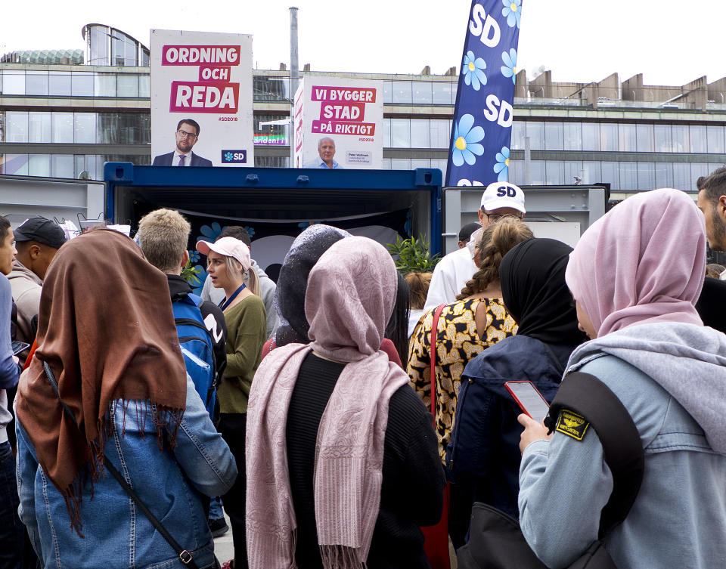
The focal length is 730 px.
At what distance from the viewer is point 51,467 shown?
89.2 inches

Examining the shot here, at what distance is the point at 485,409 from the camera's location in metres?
2.56

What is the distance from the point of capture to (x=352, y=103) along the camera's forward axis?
47.2 feet

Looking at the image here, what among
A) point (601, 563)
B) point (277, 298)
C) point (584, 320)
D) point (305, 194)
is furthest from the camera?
point (305, 194)

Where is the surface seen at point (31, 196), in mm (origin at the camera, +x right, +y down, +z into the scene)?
(-3272, -865, 7207)

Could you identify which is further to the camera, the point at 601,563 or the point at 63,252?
the point at 63,252

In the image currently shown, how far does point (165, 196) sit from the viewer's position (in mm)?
9344

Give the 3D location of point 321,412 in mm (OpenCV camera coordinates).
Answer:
(-126, 385, 2188)

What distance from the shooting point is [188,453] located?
241 cm

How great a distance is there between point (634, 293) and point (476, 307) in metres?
1.41

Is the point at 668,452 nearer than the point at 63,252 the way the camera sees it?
Yes

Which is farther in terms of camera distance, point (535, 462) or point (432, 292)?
point (432, 292)

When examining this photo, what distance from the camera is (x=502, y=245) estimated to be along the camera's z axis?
11.0 ft

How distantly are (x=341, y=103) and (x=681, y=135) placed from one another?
48.8 meters

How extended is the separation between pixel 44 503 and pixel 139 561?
0.36 meters

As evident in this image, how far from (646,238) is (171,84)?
10650mm

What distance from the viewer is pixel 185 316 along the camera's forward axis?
10.1 feet

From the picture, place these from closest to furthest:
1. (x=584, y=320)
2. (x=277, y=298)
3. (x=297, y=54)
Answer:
(x=584, y=320) → (x=277, y=298) → (x=297, y=54)

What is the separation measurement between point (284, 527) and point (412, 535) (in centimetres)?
40

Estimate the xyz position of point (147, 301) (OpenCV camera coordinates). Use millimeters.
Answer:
(-700, 57, 2377)

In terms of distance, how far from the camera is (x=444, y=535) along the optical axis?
117 inches

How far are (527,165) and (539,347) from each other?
30071 millimetres

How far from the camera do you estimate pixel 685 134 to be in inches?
2200
